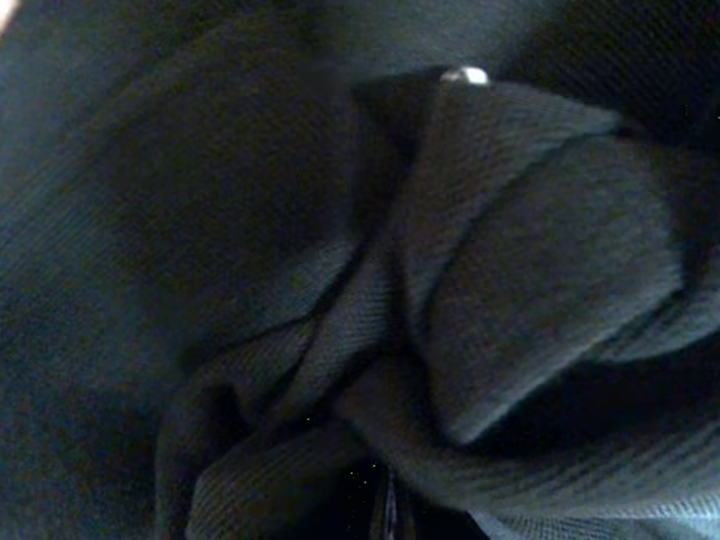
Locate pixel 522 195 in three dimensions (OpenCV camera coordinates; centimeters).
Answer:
(2.5, -1.2, 7.4)

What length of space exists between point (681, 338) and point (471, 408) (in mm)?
31

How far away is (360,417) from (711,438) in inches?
2.13

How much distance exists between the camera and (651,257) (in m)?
0.07

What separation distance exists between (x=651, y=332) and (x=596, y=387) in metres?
0.01

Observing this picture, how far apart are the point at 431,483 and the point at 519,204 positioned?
4.3 centimetres

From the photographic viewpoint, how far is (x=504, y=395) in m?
0.07

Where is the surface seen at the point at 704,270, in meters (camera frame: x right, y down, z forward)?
(0.046, 0.000, 0.062)

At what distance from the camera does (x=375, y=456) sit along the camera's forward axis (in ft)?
0.26

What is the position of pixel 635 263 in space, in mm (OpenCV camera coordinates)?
(39, -1, 66)

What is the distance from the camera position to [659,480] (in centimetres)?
6.3

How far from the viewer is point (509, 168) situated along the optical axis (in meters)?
0.07

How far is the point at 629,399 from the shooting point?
0.221 feet

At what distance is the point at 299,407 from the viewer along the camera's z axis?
9.4 cm

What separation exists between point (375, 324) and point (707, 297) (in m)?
0.05

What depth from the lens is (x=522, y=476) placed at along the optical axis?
0.07 metres

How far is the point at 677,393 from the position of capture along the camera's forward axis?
65 millimetres
